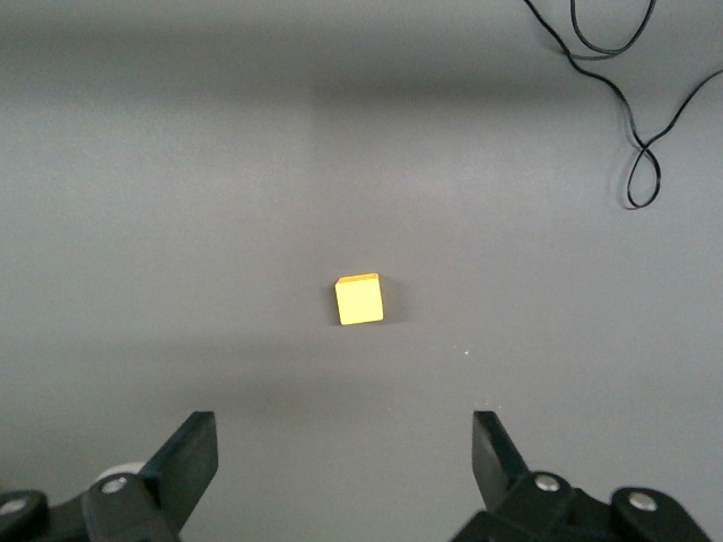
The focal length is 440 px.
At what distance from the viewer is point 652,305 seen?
1.829ft

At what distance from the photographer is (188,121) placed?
0.543 metres

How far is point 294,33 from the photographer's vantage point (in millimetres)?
527

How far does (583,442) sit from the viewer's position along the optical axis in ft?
1.910

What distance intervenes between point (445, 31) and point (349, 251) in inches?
11.45

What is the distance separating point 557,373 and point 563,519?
52.8 centimetres

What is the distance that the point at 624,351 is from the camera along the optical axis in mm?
566

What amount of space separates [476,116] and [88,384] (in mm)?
619

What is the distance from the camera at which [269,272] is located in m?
0.564

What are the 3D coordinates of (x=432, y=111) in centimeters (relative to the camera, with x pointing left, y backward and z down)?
(-8.3, -53.5, -19.8)

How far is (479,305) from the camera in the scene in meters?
0.563

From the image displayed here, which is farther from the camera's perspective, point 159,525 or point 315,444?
point 315,444

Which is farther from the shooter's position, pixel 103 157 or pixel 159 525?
pixel 103 157

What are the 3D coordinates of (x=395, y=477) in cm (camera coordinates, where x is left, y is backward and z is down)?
(-4.3, -59.5, 28.0)

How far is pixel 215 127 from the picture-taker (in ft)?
1.781

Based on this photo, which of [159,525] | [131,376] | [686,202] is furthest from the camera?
[131,376]

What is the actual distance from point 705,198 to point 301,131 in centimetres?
51.0

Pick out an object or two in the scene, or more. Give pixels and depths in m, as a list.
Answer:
- block (359,300): 0.515 m
